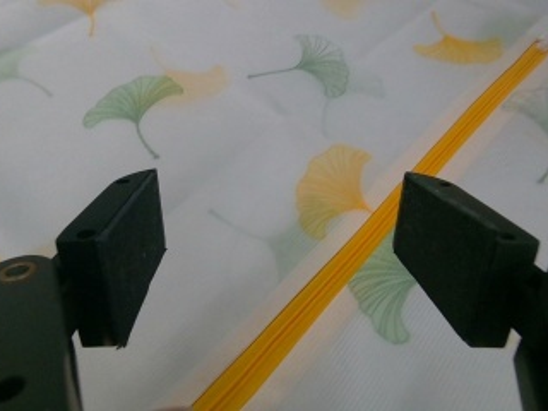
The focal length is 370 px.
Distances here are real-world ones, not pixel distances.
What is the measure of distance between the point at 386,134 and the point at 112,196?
154 mm

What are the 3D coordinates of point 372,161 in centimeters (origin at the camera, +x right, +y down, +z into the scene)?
(4.9, -2.2, 18.9)

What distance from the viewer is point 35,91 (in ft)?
0.682

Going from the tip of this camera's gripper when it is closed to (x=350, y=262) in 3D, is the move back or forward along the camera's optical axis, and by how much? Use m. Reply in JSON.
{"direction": "forward", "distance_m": 0.051}

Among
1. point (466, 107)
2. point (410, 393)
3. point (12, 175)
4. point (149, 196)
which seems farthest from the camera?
point (466, 107)

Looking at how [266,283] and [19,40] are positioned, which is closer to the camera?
[266,283]

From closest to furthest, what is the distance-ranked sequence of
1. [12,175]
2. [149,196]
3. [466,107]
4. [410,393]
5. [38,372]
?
[38,372] → [149,196] → [410,393] → [12,175] → [466,107]

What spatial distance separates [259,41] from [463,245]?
0.659 ft

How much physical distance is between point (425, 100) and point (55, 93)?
21.2cm

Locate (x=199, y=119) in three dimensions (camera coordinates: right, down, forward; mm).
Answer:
(-41, -47, 201)

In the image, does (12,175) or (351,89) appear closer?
(12,175)

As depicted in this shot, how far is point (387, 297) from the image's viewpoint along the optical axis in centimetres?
15.2

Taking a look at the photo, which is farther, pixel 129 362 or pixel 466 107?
pixel 466 107

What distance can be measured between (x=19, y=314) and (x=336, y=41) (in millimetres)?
236

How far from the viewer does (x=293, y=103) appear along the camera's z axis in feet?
0.689

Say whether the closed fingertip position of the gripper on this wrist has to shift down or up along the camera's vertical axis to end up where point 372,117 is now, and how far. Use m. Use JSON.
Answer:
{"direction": "up", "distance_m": 0.044}

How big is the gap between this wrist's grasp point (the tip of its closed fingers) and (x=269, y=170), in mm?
77

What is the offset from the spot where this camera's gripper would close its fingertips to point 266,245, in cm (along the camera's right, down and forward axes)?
(-0.3, 2.2, 5.4)

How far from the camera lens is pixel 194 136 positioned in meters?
0.194

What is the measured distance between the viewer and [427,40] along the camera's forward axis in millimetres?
246

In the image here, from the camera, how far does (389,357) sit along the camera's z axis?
13.9 centimetres

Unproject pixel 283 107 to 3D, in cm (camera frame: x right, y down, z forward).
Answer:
(0.5, -5.5, 20.8)

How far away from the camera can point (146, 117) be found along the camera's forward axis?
0.200 m

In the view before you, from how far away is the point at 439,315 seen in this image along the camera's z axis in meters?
0.149

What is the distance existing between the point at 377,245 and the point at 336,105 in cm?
8.8

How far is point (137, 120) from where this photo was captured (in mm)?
198

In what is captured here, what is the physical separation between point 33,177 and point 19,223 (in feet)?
0.086
